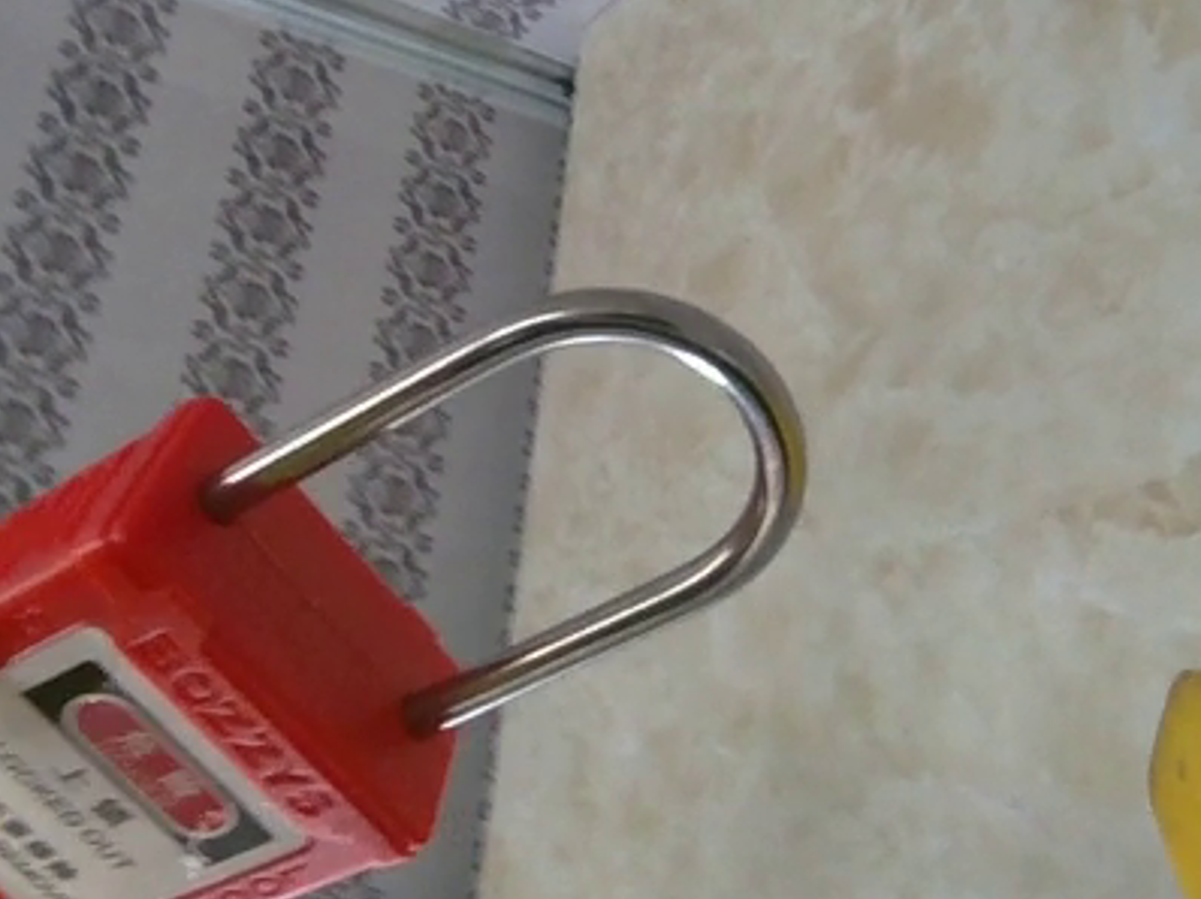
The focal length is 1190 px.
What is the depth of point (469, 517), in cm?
89.9
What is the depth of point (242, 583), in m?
0.10
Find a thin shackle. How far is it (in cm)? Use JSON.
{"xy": [605, 315], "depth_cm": 9.6}
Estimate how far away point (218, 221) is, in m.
0.87
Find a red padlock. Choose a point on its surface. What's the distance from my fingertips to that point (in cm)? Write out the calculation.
Where the fingertips would meet: at (570, 732), depth ≈ 9.3 cm
Red padlock: at (221, 716), depth ≈ 9.4 cm
Ahead = object depth - fingertip depth = 9.4 - 9.3 = 0.1 cm
Right of the fingertips ≈ -2.8 cm
Down from the fingertips ≈ -0.1 cm
Total distance = √(ahead² + right² + down²) = √(0.1² + (-2.8)² + (-0.1)²) = 2.8 cm
